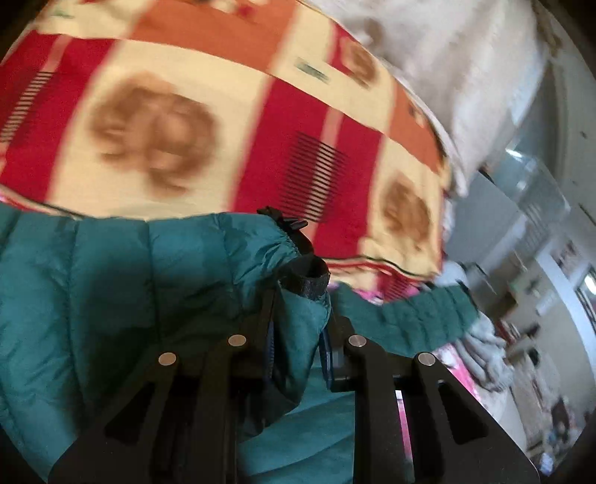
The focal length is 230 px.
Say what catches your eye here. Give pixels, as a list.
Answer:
- beige cover [447, 73]

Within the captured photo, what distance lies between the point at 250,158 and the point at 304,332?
27.8 centimetres

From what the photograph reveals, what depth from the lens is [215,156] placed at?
0.921ft

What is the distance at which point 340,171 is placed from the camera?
0.388 metres

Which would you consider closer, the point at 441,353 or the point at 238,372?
the point at 238,372

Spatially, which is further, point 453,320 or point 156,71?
point 453,320

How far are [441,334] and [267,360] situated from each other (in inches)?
18.68

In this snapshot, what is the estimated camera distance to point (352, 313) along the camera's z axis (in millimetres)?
336

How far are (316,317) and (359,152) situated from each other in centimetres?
38.6

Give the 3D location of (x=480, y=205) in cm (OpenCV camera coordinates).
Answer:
(91.2, -19.3, 85.1)

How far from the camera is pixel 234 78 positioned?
263mm

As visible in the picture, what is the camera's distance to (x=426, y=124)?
48.9 centimetres

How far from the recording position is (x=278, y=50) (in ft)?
0.898

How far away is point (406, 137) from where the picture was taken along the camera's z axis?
1.466 feet

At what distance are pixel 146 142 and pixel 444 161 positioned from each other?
2.299 ft

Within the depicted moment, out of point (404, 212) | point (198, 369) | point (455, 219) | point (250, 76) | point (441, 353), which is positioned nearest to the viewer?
point (198, 369)

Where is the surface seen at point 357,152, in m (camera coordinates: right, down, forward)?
(0.117, -0.173, 0.397)

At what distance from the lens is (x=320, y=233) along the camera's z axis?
39.4cm
